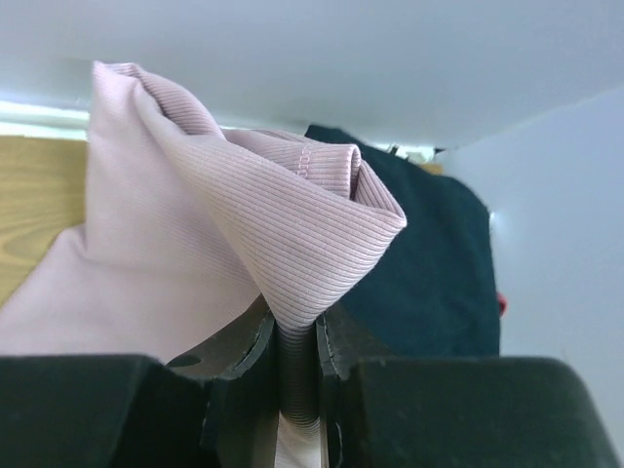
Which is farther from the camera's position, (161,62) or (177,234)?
(161,62)

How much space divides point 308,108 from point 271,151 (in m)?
0.165

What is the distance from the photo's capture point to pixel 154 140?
155 millimetres

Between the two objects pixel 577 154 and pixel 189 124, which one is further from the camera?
pixel 577 154

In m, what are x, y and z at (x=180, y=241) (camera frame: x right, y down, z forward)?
(-0.055, 0.002, 0.158)

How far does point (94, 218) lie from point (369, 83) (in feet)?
0.647

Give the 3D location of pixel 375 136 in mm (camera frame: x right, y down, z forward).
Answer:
(63, -101, 389)

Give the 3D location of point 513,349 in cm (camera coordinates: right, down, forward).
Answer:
(22.8, 12.9, 43.7)

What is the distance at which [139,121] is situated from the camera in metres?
0.156

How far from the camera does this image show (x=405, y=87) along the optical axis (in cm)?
28.6

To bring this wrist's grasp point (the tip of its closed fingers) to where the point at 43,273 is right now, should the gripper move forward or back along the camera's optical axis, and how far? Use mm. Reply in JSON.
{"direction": "forward", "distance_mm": 45}

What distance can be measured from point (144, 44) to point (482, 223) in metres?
0.319

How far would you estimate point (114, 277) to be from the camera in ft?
0.585

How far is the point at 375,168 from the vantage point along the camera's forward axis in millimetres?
313

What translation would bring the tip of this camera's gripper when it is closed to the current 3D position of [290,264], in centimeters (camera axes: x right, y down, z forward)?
(-0.1, -1.2, -4.6)

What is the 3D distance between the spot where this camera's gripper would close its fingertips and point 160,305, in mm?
68

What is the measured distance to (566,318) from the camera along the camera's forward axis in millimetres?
394

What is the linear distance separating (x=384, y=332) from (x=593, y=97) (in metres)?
0.304

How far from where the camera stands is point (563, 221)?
390mm

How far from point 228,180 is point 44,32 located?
0.436ft

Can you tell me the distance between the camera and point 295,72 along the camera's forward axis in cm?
23.9

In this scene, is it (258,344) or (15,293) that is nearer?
(258,344)

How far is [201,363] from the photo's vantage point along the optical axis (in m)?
0.070

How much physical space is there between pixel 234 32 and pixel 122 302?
14.2cm

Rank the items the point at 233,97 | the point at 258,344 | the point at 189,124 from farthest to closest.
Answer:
the point at 233,97 > the point at 189,124 > the point at 258,344

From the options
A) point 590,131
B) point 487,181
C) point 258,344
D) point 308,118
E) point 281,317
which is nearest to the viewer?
point 258,344

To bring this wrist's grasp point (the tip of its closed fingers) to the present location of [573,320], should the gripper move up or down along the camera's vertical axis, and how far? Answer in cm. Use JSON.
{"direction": "down", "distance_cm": 6.6}
